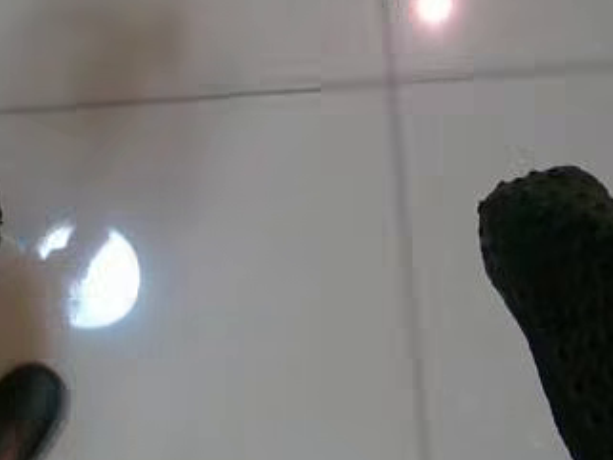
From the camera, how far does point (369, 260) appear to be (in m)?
0.72

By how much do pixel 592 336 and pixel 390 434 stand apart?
0.67 meters

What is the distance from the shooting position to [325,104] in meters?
0.70

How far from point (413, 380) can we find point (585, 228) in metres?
0.67

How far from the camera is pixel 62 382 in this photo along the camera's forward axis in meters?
0.62

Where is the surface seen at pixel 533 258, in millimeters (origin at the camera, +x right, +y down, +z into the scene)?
(26, 3, 96)

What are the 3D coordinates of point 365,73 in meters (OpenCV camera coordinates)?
(0.054, -0.146, 0.716)

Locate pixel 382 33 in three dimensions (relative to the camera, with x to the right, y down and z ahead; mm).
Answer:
(71, -186, 723)

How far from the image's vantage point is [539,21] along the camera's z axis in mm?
805

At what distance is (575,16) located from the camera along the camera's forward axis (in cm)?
82.4

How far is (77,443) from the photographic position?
0.65 meters

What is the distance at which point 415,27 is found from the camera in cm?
73.6

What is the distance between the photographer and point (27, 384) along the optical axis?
0.59 metres

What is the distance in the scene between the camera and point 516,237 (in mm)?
100
